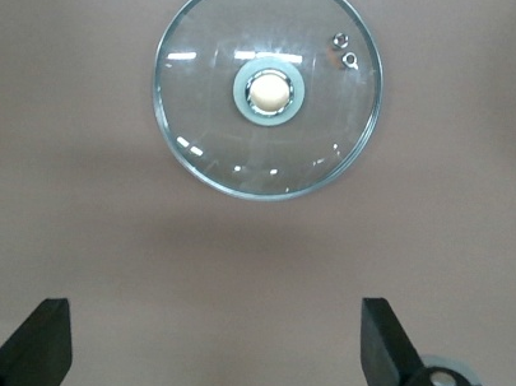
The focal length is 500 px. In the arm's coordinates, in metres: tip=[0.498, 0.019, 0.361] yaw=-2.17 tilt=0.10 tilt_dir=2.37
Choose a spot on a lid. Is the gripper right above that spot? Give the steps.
Lid: at (268, 78)
Where the gripper would land: (244, 116)
Offset right in the picture ≈ 0.026 m
Offset up in the picture ≈ 0.041 m
Picture right, in the arm's axes = (cos(yaw), sin(yaw)) = (cos(-2.17), sin(-2.17)) = (-0.564, -0.826)
Picture up, in the arm's axes = (-sin(yaw), cos(yaw)) = (0.826, -0.564)
Move = offset right · picture right + offset up · picture up = 0.026 · (-0.564, -0.826) + 0.041 · (0.826, -0.564) = (0.019, -0.045) m
New position = tip + move = (0.498, 0.019) + (0.019, -0.045) = (0.517, -0.026) m
Length of the move = √(0.019² + (-0.045)²) = 0.049 m
Lined up (within 0.02 m)? 0.049 ≥ 0.02, so no
